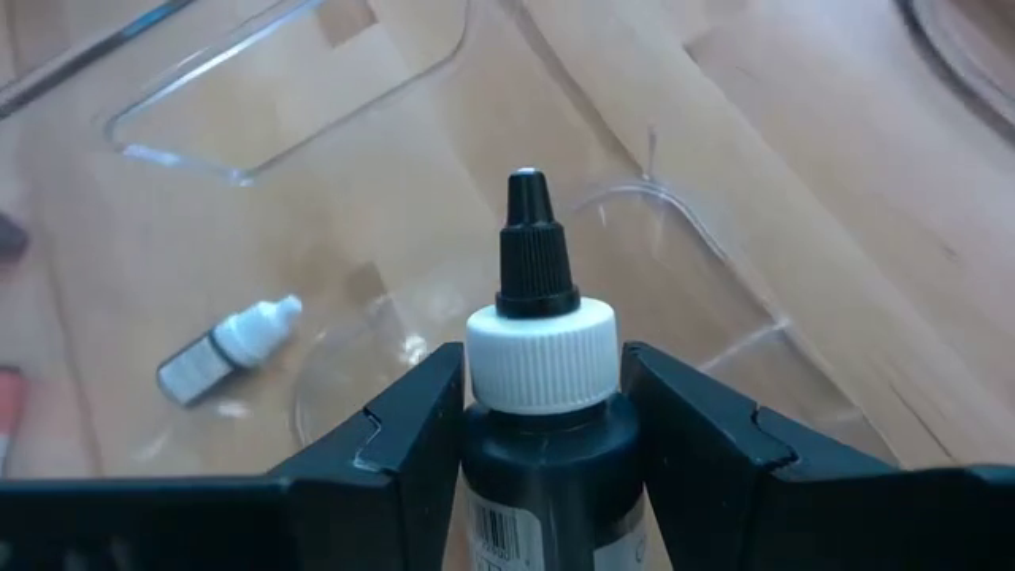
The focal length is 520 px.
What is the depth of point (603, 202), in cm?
16.9
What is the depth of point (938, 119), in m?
0.155
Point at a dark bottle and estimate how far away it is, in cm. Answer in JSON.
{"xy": [551, 468], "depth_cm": 8.0}
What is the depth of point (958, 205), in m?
0.147
